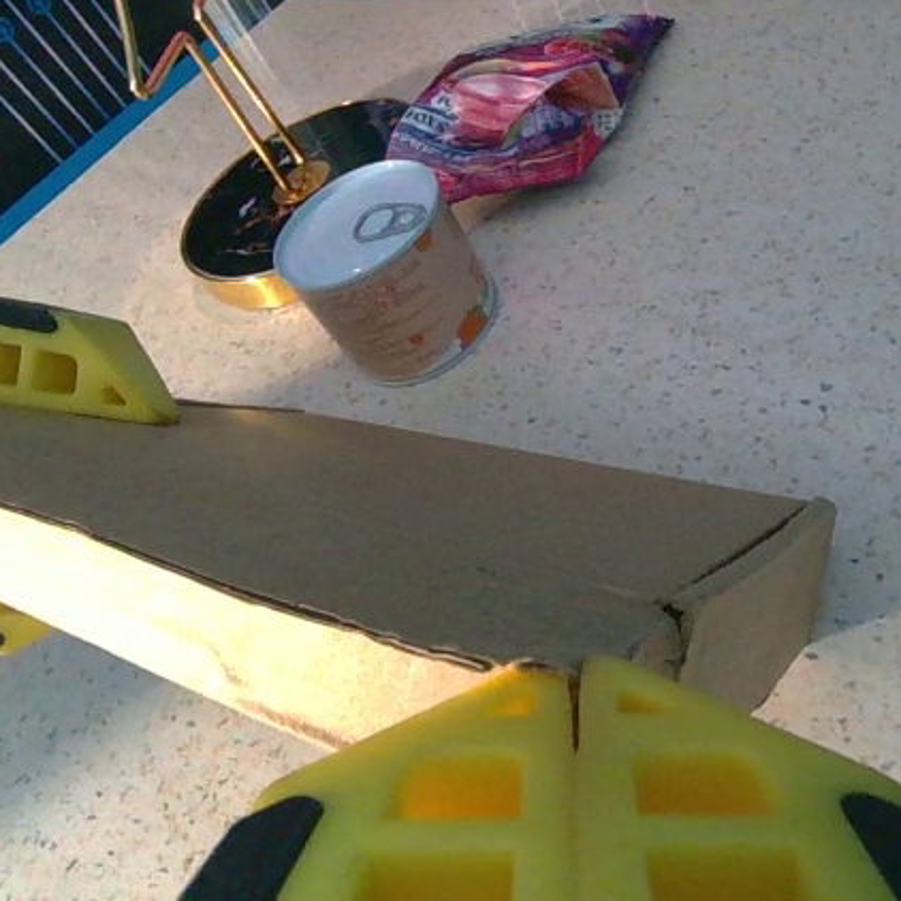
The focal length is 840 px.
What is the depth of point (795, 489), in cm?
27.0
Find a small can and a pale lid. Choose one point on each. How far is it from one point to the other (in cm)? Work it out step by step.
Small can: pixel (378, 259), depth ≈ 31.8 cm
Pale lid: pixel (364, 218), depth ≈ 34.2 cm
Offset in the image plane ≈ 2.4 cm
Depth offset = 34.2 - 31.8 = 2.4 cm
Total distance = √(offset in the image plane² + depth offset²) = √(2.4² + 2.4²) = 3.4 cm
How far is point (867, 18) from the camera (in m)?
0.42
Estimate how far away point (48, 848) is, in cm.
28.0
